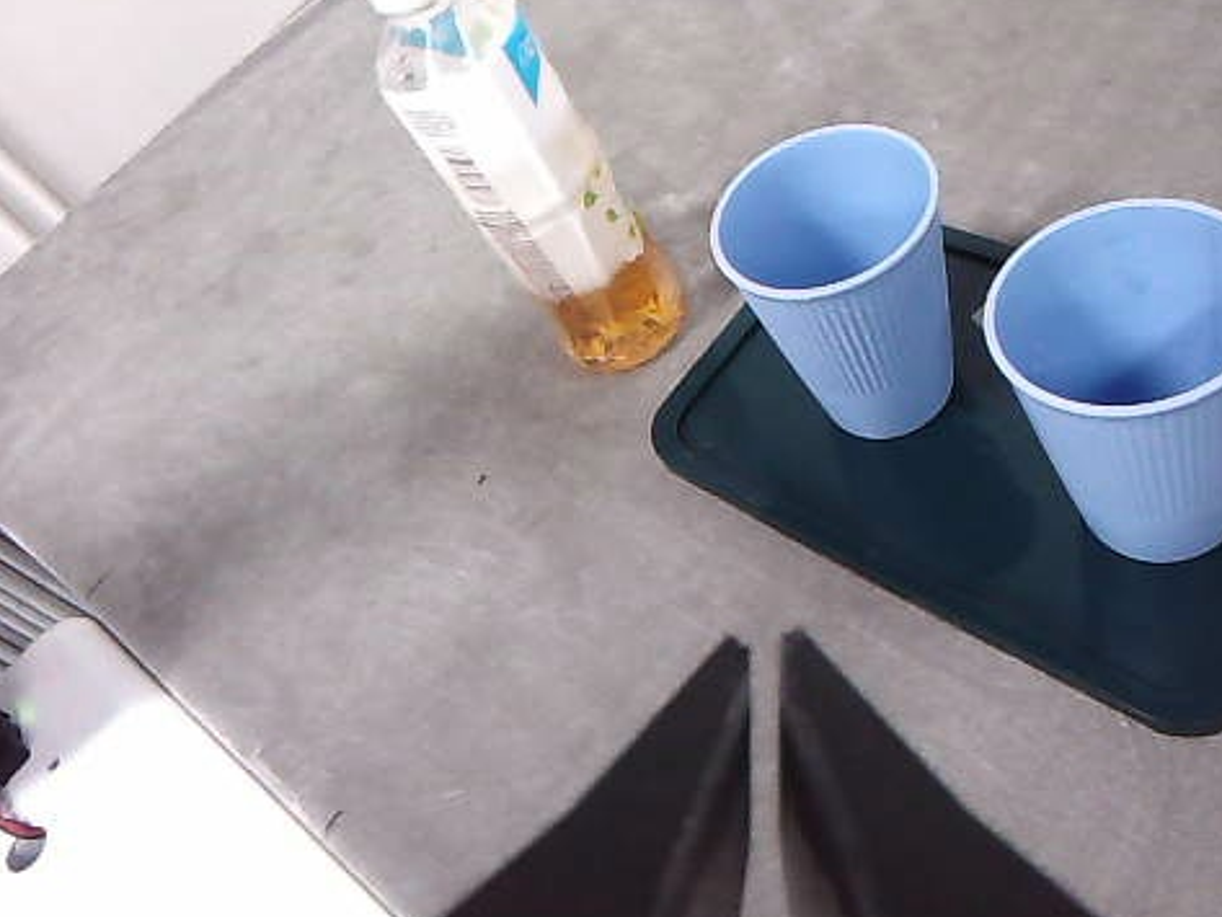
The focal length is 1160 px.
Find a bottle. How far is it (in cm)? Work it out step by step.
Position in the image: (466, 76)
Opposite edges: (447, 185), (574, 110)
Apparent span = √((574 − 447)² + (185 − 110)²) = 147 px
Actual span ≈ 5.9 cm
Depth = focal length × actual span / apparent span = 1160 × 5.9 / 147 = 46.6 cm
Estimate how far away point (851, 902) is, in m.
0.079
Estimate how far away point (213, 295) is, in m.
0.697
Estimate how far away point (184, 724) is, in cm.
51.3
